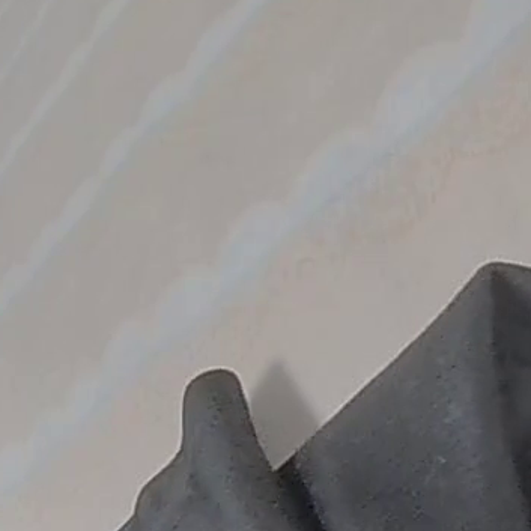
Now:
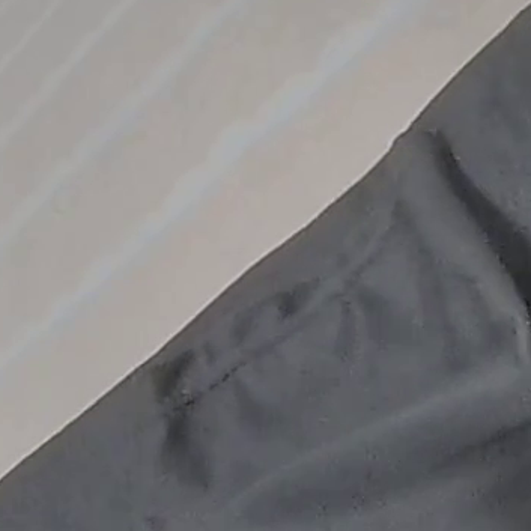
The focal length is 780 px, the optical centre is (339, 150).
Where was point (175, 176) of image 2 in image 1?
[74, 367]
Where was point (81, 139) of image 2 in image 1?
[2, 273]
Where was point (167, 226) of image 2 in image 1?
[64, 436]
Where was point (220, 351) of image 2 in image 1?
out of view
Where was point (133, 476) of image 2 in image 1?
out of view
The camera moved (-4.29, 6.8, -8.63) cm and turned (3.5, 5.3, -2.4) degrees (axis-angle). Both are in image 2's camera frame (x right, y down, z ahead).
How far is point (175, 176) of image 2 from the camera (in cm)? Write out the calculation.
Same point in image 1: (74, 367)
Lens distortion: too large to triangulate
Depth ≈ 30.9 cm
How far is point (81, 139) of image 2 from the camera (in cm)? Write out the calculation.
Same point in image 1: (2, 273)
Lens distortion: too large to triangulate
Depth ≈ 37.6 cm
